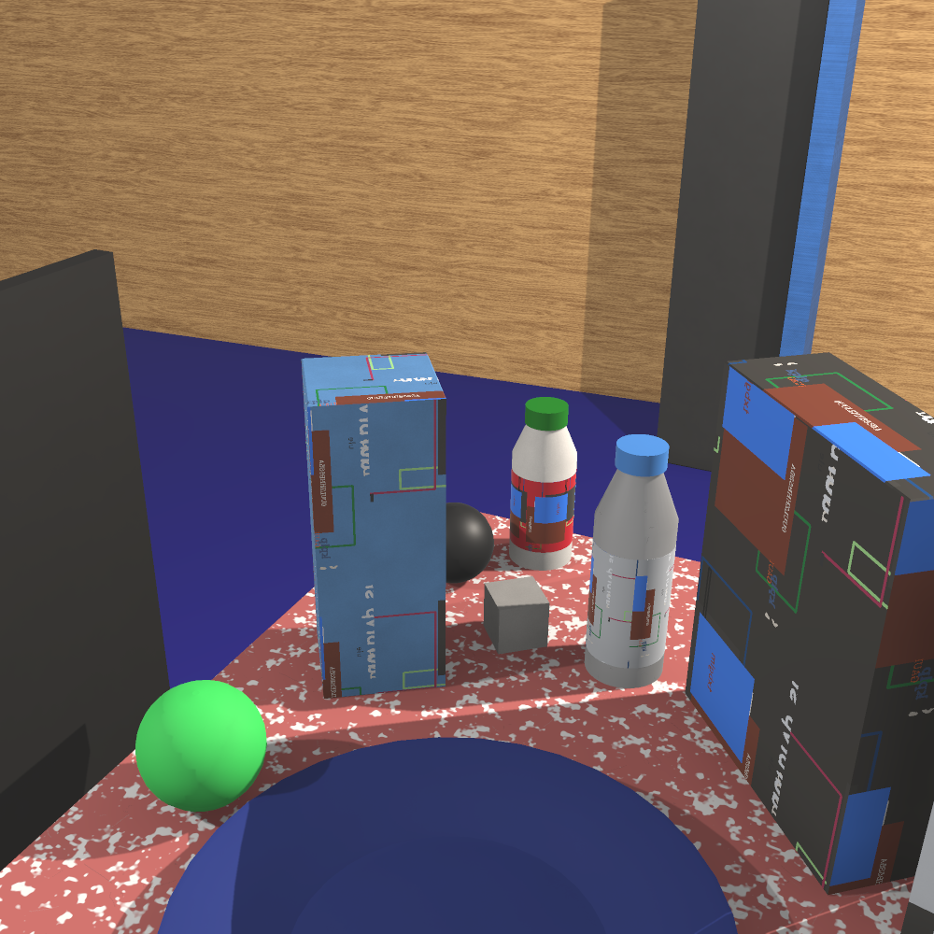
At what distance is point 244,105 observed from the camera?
3139mm

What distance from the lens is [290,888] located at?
1.735ft

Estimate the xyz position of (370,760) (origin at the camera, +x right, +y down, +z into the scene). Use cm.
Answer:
(-5.1, 15.6, 59.1)

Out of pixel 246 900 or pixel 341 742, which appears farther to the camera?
pixel 341 742

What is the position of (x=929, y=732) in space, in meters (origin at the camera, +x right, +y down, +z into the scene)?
(0.210, 0.121, 0.505)

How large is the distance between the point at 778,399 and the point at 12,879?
439 mm

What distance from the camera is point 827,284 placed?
279.7cm

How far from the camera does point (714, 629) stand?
62.8 centimetres

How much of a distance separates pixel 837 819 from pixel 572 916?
132 millimetres

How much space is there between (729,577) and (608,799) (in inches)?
5.32

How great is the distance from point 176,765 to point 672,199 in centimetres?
252.8

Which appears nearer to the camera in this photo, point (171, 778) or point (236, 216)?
point (171, 778)

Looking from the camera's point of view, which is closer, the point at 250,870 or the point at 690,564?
the point at 250,870

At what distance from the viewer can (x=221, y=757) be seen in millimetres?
552

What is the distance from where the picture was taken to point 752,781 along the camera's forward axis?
1.975 ft

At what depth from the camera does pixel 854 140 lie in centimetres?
263.9

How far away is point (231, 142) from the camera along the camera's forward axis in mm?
3201
